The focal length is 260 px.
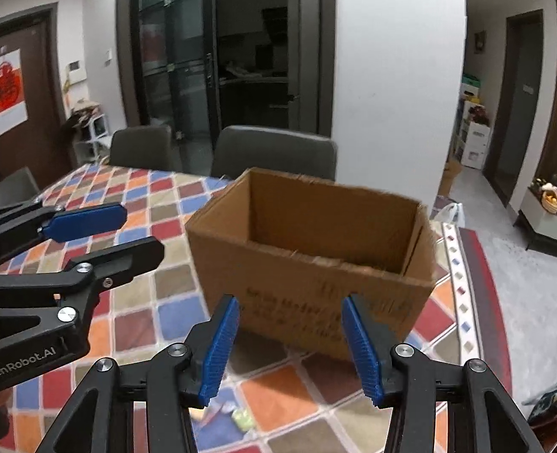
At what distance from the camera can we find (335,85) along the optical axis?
1075mm

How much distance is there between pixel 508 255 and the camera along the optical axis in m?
1.343

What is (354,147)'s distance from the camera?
1225 mm

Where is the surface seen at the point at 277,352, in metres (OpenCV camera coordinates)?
(-0.002, 0.151, 0.288)

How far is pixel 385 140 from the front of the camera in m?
1.141

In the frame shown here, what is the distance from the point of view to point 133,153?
33.72 inches

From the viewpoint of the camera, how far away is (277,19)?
260.5cm

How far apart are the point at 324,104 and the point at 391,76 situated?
1.170 ft

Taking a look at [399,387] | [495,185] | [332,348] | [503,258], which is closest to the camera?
[399,387]

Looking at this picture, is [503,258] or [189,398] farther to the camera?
[503,258]

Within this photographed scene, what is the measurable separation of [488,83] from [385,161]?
2.826m

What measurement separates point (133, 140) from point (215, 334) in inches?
39.40

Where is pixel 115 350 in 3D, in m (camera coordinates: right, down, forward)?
(-0.224, 0.167, 0.276)

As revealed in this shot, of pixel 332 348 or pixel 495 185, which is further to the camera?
pixel 495 185

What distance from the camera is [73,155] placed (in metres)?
1.719

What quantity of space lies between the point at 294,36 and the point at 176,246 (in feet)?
4.479

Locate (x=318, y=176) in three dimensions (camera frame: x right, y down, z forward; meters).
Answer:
(0.097, -0.123, 0.626)

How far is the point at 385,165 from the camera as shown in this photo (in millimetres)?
1213

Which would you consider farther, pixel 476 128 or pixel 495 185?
pixel 476 128

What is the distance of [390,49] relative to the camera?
34.65 inches

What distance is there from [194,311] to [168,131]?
696 mm

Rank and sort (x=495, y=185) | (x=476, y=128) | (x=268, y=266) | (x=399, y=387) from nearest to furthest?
(x=399, y=387), (x=268, y=266), (x=495, y=185), (x=476, y=128)

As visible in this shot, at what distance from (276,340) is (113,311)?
0.832 feet
